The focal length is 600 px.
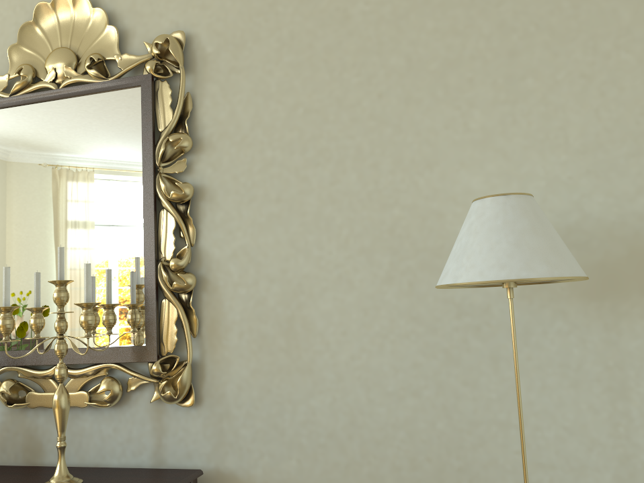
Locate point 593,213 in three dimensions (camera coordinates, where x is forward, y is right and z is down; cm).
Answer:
(182, 82, -9)

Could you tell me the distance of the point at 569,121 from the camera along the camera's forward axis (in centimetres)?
186

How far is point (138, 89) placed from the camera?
2.20 metres

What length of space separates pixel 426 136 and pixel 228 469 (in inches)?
51.4

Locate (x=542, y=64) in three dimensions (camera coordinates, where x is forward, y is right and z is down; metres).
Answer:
(1.90, 0.70, -0.56)

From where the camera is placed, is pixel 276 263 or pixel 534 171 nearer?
pixel 534 171

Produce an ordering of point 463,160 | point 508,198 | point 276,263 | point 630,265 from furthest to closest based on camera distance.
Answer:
point 276,263, point 463,160, point 630,265, point 508,198

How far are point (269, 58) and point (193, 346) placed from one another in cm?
106

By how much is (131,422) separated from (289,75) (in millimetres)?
1364

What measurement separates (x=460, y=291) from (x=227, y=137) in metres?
0.98

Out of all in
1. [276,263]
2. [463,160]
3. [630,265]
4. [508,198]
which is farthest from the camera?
[276,263]

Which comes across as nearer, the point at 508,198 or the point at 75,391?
the point at 508,198

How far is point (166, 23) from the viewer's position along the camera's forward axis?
7.42ft

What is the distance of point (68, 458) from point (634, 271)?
203 centimetres

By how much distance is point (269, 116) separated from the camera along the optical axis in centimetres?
212

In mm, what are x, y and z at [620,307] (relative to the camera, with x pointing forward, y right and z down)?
(1772, 884, 195)

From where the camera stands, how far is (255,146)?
2120 millimetres

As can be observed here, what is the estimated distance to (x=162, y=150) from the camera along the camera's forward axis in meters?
2.13

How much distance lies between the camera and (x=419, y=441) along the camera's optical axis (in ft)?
6.16

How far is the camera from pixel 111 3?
2334 mm

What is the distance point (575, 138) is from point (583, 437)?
35.5 inches

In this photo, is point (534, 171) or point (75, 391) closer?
point (534, 171)

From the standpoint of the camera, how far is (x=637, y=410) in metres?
1.73
